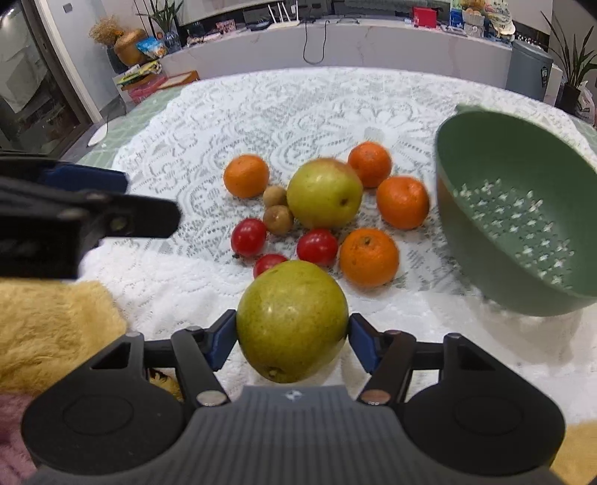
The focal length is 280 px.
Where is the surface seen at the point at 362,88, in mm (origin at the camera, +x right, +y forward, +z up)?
(114, 402, 273)

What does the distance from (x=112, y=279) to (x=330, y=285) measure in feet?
0.83

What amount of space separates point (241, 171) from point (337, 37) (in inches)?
61.14

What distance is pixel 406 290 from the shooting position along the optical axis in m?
0.20

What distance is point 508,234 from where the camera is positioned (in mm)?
209

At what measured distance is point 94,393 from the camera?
0.05m

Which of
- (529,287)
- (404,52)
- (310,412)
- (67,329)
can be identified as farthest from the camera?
(404,52)

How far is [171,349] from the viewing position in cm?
8.3

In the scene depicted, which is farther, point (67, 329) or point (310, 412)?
point (67, 329)

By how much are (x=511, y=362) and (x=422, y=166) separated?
217 millimetres

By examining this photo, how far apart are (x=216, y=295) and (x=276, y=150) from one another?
0.640 ft

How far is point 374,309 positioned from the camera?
0.653 ft

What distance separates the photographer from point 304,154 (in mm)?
315

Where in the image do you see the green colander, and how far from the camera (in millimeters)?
(519,209), 220 millimeters

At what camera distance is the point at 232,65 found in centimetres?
156.9

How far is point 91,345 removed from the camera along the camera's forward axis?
0.17 m

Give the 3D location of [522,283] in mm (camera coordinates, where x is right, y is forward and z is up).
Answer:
(128, 117, -18)

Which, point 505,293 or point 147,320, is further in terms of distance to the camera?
point 147,320
